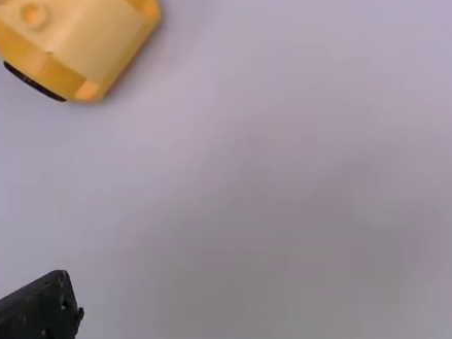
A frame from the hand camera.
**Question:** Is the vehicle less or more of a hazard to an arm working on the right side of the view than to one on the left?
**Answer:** less

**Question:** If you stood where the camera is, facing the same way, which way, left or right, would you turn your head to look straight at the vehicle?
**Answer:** left

